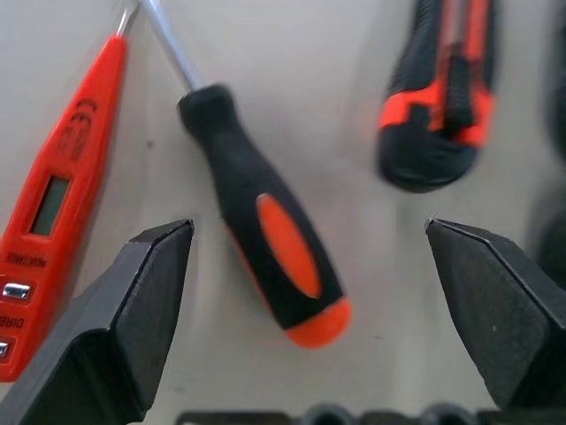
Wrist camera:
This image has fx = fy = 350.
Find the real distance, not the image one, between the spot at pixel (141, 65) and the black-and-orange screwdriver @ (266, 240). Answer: Approximately 69 millimeters.
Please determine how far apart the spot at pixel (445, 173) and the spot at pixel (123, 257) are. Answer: Approximately 96 millimeters.
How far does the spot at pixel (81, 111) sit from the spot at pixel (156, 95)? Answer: Approximately 22 millimeters.
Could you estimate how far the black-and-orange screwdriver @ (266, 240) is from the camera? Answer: Approximately 99 millimeters.
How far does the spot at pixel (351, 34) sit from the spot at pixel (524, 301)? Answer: Approximately 103 millimeters.
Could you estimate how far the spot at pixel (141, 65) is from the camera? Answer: Approximately 111 millimeters.
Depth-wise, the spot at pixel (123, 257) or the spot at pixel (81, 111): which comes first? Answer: The spot at pixel (123, 257).
